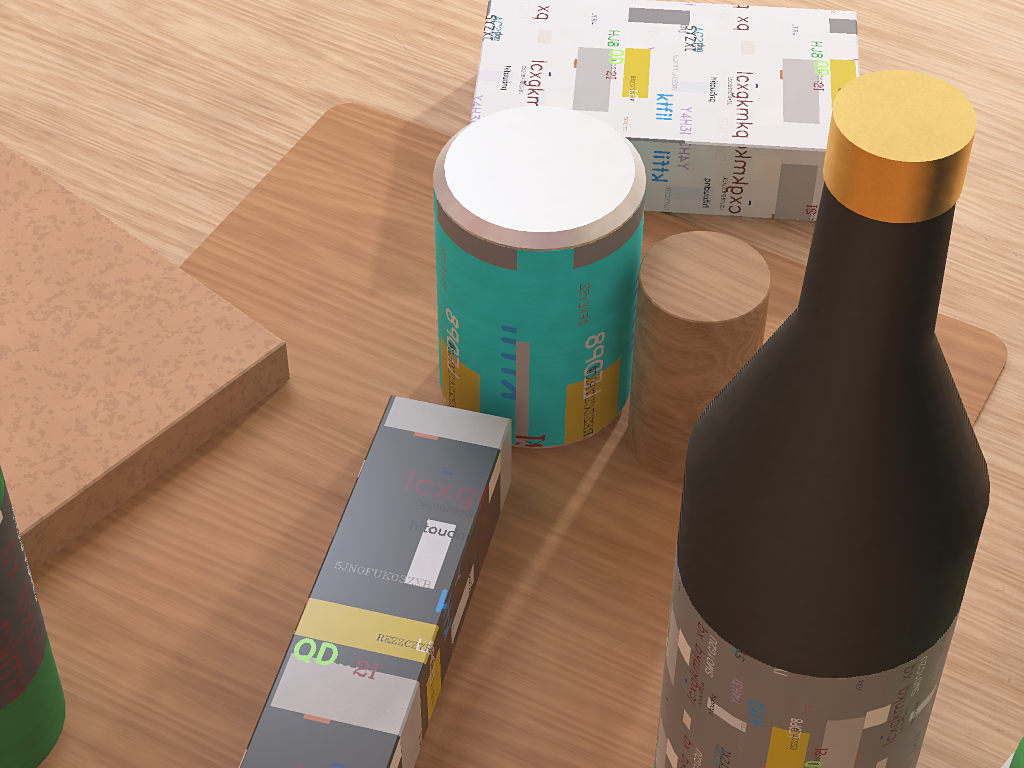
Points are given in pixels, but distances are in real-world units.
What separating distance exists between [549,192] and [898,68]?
0.943ft

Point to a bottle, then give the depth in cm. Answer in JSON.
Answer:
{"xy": [835, 475], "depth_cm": 47.2}

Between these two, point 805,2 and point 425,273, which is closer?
point 425,273

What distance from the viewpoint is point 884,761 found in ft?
1.798

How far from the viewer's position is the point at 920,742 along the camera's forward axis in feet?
1.855

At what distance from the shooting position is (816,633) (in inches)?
19.58

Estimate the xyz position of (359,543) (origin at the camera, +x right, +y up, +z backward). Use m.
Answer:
(-0.051, -0.054, -0.683)

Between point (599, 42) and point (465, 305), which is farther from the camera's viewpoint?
point (599, 42)

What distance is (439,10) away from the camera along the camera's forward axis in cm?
94.5

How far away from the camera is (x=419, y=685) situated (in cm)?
64.7

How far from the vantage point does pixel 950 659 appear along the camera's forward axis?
69.8 cm

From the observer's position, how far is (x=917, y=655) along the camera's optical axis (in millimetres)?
514

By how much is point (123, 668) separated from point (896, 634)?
29.9cm

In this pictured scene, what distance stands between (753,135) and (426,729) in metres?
0.290

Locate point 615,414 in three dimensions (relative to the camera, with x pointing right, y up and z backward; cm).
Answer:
(3.9, -1.1, -76.3)

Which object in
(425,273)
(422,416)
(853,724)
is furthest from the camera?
(425,273)

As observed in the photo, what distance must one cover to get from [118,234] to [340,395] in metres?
0.115

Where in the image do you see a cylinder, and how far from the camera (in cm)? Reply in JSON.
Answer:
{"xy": [690, 338], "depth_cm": 69.1}

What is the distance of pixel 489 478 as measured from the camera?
2.307ft
